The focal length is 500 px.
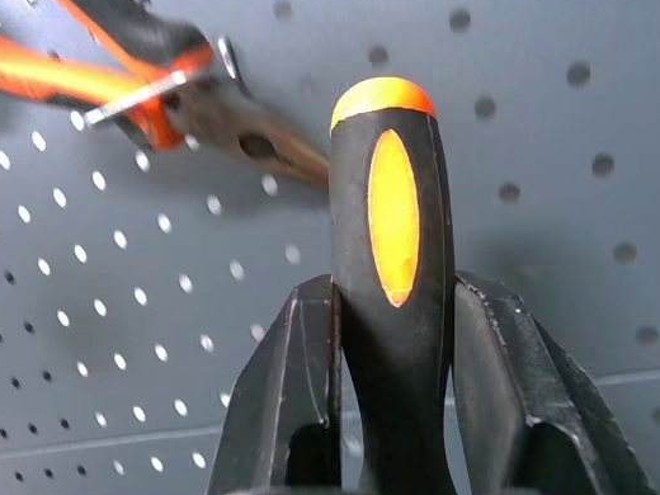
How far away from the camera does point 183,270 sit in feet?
0.650

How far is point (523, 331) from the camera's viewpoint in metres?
0.076

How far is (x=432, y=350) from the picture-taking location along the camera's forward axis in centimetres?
8.9

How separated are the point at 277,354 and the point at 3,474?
27.0 centimetres

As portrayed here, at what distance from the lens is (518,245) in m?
0.151

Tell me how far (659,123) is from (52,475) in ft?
0.976

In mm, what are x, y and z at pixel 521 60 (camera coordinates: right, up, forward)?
(55, 54, 140)

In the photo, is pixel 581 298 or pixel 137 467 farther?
pixel 137 467

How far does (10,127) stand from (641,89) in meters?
0.230

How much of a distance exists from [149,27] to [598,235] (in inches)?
5.28

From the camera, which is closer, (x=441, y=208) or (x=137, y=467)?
(x=441, y=208)

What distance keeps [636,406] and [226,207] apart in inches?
6.04

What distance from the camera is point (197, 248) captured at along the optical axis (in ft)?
0.636

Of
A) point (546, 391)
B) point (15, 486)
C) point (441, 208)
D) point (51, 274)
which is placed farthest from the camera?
point (15, 486)

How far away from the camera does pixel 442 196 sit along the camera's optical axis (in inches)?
3.67

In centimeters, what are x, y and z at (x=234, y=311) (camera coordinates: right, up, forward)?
(-3.7, -2.5, 19.4)

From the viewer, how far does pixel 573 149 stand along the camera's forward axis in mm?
140

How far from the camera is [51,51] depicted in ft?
0.632

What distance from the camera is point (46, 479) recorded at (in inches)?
10.02

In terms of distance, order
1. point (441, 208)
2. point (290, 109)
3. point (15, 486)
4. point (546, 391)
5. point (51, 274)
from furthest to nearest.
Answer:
point (15, 486), point (51, 274), point (290, 109), point (441, 208), point (546, 391)

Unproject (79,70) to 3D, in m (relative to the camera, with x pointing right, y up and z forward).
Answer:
(-0.068, 0.048, 0.138)

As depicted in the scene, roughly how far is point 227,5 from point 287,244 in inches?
3.28

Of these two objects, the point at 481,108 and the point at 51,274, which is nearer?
the point at 481,108
